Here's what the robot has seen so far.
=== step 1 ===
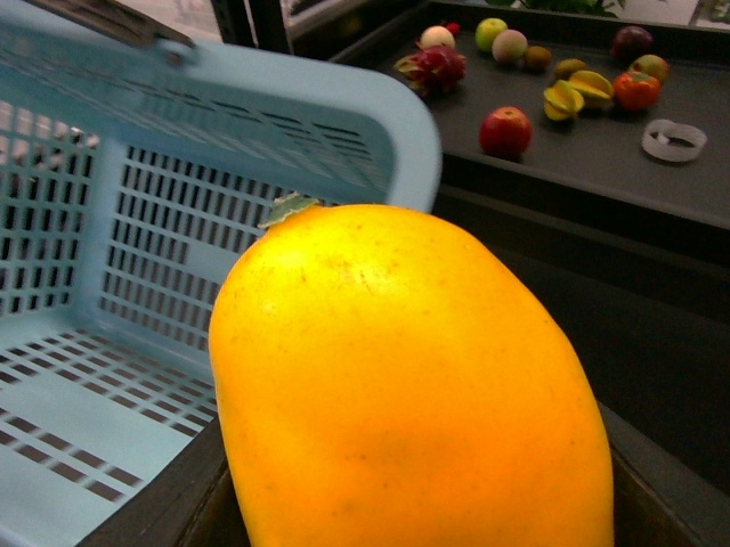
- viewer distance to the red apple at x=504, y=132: 33.6 inches
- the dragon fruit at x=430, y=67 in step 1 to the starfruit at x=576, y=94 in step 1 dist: 12.6 inches
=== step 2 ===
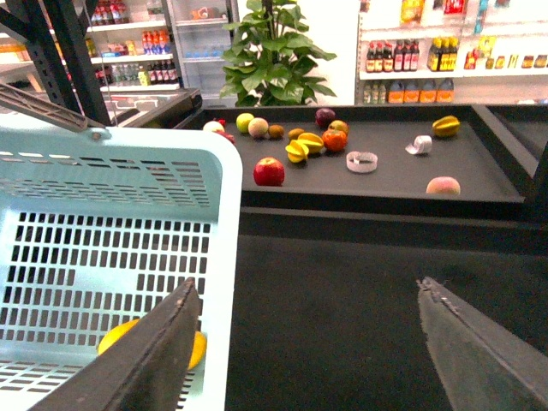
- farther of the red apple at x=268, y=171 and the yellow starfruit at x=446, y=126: the yellow starfruit
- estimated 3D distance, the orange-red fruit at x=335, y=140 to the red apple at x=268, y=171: 13.3 inches
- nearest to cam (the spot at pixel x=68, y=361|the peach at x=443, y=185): the spot at pixel x=68, y=361
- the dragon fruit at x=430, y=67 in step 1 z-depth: 40.4 inches
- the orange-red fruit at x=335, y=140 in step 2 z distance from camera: 48.8 inches
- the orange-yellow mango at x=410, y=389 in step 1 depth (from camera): 2.4 inches
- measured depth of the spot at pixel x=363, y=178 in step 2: 41.8 inches
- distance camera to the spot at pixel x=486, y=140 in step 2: 45.6 inches
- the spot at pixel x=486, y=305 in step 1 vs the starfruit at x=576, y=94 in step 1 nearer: the spot at pixel x=486, y=305 in step 1
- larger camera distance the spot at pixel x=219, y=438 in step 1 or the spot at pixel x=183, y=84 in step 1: the spot at pixel x=183, y=84 in step 1
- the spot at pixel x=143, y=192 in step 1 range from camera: 17.2 inches
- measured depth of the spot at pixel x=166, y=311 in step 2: 3.2 inches
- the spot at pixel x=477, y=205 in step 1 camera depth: 27.8 inches
